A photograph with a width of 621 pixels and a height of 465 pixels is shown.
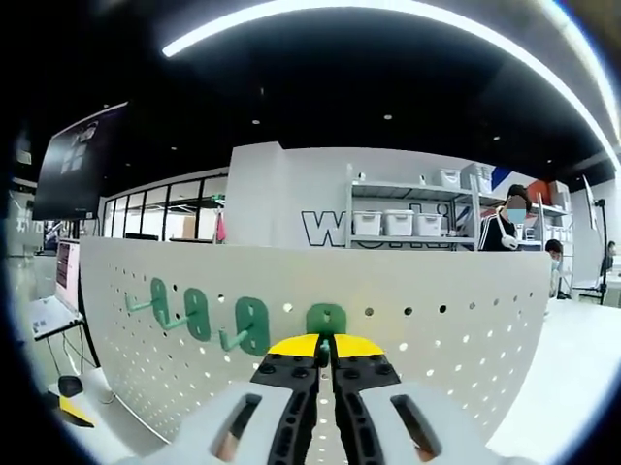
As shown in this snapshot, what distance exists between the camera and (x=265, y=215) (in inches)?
100.36

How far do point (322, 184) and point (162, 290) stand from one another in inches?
104.49

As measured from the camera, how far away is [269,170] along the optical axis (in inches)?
102.47

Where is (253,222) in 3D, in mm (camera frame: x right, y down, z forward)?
(-884, -200, 2557)

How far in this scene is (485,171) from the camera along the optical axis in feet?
6.72

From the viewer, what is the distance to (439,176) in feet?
7.01

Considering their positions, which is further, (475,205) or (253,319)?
(475,205)

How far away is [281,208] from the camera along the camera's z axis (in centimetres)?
270.5

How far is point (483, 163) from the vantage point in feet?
8.02

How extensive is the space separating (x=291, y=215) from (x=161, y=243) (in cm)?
258.1

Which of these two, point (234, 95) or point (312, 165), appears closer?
point (234, 95)

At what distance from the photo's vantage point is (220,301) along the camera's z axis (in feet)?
0.42

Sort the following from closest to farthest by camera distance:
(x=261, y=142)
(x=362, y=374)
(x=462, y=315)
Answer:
1. (x=362, y=374)
2. (x=462, y=315)
3. (x=261, y=142)

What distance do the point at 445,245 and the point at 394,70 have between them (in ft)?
7.09

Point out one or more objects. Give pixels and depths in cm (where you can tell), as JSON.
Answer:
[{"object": "monitor", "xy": [73, 160]}, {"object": "white perforated mounting plate", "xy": [445, 329], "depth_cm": 11.1}]

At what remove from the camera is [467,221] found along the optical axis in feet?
7.32

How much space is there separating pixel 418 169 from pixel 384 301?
2.91 metres

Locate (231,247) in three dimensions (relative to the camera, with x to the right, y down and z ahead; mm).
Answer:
(-61, 7, 129)
